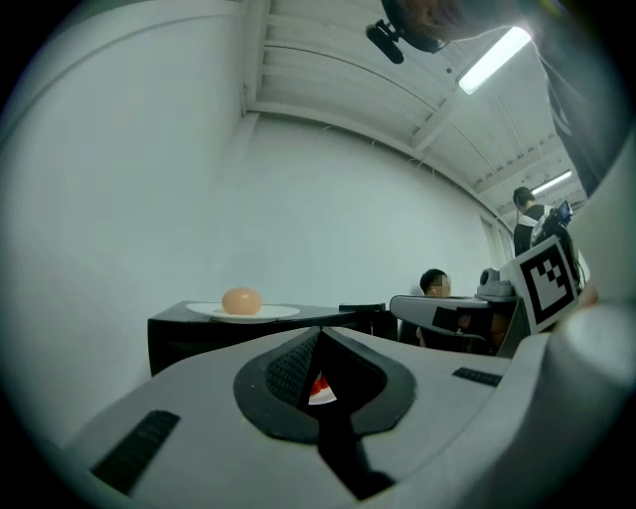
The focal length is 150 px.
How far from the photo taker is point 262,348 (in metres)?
0.073

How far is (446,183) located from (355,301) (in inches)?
88.01

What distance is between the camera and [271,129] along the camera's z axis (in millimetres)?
1127

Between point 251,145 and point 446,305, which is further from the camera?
point 251,145

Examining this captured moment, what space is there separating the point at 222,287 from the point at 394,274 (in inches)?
47.31

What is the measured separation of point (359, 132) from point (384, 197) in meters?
0.761

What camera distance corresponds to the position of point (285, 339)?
8.7 centimetres

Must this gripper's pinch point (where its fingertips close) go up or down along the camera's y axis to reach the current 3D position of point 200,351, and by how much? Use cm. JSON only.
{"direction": "down", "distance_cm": 5.0}

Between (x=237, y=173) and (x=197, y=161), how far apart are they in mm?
337

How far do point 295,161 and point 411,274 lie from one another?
1.354 m

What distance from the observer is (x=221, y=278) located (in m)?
0.788

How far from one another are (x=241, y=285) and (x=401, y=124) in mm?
2178

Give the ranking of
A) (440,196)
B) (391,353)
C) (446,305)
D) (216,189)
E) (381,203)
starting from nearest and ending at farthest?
(391,353), (446,305), (216,189), (381,203), (440,196)

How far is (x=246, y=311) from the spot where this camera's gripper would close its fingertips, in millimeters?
123

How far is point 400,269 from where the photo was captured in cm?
113.2

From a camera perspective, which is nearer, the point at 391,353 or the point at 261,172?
the point at 391,353

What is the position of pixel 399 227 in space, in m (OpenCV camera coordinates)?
(0.720, -0.230, 1.230)

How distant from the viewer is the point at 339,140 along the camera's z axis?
4.252 feet

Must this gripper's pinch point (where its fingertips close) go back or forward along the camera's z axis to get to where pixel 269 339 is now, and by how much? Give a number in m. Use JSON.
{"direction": "back", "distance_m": 0.024}

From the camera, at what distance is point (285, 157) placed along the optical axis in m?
1.093

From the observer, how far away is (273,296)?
0.862 meters

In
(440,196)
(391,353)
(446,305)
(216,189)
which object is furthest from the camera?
(440,196)

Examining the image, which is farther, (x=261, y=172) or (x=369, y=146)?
(x=369, y=146)

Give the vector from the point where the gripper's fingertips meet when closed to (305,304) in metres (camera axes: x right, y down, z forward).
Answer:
(-0.090, 0.268, 0.792)

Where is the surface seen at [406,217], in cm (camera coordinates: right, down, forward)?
(83.2, -34.0, 128.3)

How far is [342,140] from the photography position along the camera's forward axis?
130.7 centimetres

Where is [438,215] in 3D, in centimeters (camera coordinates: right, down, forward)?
(138.6, -43.9, 144.2)
